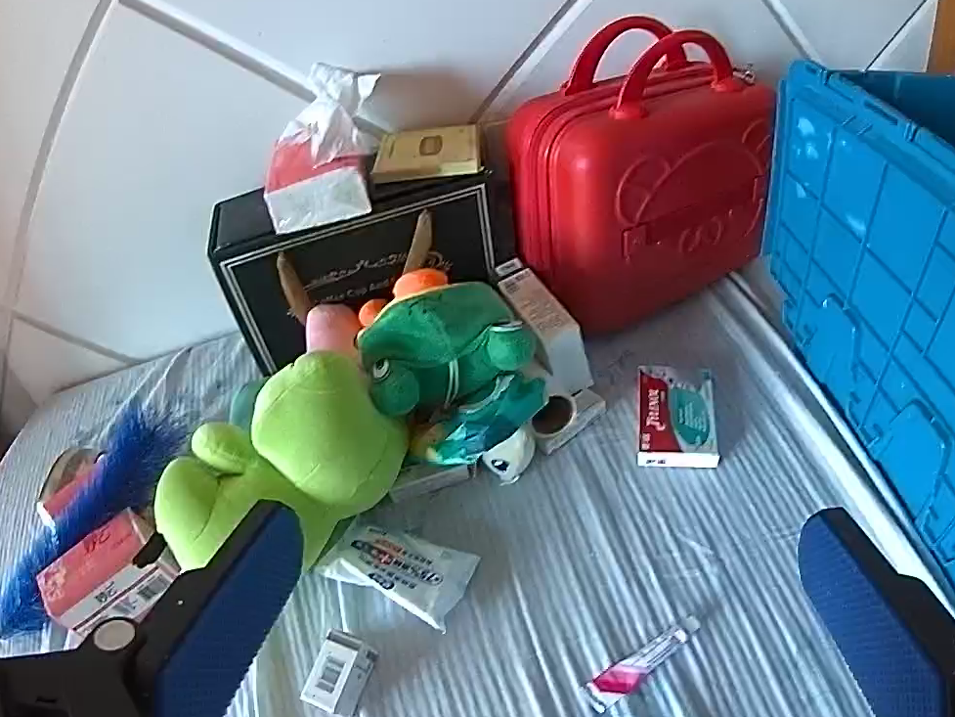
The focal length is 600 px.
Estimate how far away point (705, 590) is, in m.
0.417
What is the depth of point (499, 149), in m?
0.622
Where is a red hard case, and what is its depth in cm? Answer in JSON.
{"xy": [644, 202], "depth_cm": 52.1}
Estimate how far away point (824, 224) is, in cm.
41.8
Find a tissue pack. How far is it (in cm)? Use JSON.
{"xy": [678, 418], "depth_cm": 51.9}
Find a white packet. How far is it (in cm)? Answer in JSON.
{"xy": [400, 569], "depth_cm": 41.8}
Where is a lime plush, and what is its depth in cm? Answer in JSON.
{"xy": [312, 437], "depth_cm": 37.0}
